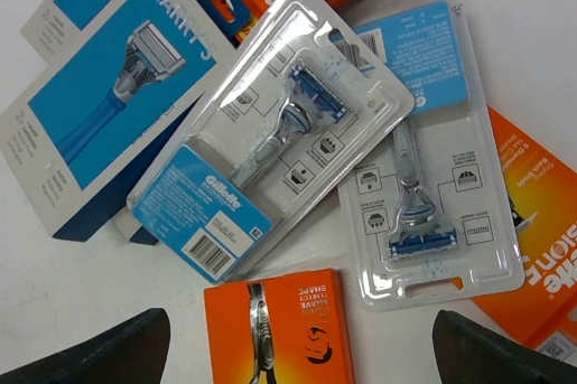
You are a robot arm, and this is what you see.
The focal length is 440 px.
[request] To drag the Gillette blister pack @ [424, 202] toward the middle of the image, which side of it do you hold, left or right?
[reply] Left
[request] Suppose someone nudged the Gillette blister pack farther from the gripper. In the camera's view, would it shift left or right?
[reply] Right
